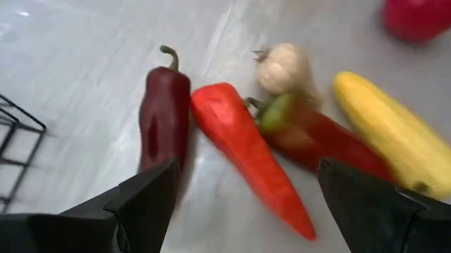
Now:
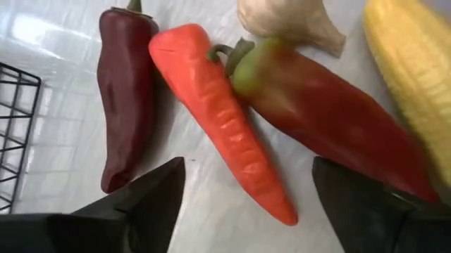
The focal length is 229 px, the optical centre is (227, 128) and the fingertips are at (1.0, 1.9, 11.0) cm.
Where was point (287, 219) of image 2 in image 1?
[308, 234]
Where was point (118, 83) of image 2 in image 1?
[161, 126]
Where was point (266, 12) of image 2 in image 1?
[284, 78]
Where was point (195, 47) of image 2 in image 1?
[232, 98]
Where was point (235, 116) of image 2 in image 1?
[263, 149]
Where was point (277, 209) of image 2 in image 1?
[301, 225]
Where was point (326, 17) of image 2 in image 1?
[315, 85]
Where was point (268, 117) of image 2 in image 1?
[287, 150]
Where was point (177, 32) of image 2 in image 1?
[217, 87]
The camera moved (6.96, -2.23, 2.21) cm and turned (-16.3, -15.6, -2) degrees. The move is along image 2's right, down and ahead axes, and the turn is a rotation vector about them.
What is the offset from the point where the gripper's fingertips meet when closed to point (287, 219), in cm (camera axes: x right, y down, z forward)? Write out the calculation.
Same point in image 1: (308, 234)
Lens distortion: small
Corrected for the turn = (308, 234) rotated by (16.3, 15.6, 2) degrees = (373, 175)
Parallax in x = 373 - 287 = 86 px
Pixels from centre = 373 - 227 = 146 px
Depth = (focal length * move right - pixels from centre * move ahead) / parallax = (229 * 6.96 - 146 * 2.21) / 86 = (1593.84 - 322.66) / 86 = 1271.18 / 86 = 14.8 cm
Right of the camera = (x - centre x) * depth / focal length = (287 - 227) * 14.8 / 229 = 3.9 cm
Down from the camera = (y - centre y) * depth / focal length = (219 - 128) * 14.8 / 229 = 5.9 cm
Offset = (right, down, depth) - fingertips = (3.9, 5.9, 14.8) - (1.0, 1.9, 11.0) = (2.9, 4.0, 3.8) cm
Would closing now pinch that exact spot? no
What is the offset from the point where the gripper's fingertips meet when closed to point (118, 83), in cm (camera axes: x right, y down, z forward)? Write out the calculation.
Same point in image 1: (161, 126)
Lens distortion: small
Corrected for the turn = (161, 126) rotated by (16.3, 15.6, 2) degrees = (225, 59)
Parallax in x = 225 - 118 = 107 px
Pixels from centre = 225 - 227 = -2 px
Depth = (focal length * move right - pixels from centre * move ahead) / parallax = (229 * 6.96 - (-2) * 2.21) / 107 = (1593.84 - (-4.42)) / 107 = 1598.26 / 107 = 14.9 cm
Right of the camera = (x - centre x) * depth / focal length = (118 - 227) * 14.9 / 229 = -7.1 cm
Down from the camera = (y - centre y) * depth / focal length = (83 - 128) * 14.9 / 229 = -2.9 cm
Offset = (right, down, depth) - fingertips = (-7.1, -2.9, 14.9) - (1.0, 1.9, 11.0) = (-8.1, -4.8, 3.9) cm
Would closing now pinch that exact spot? no
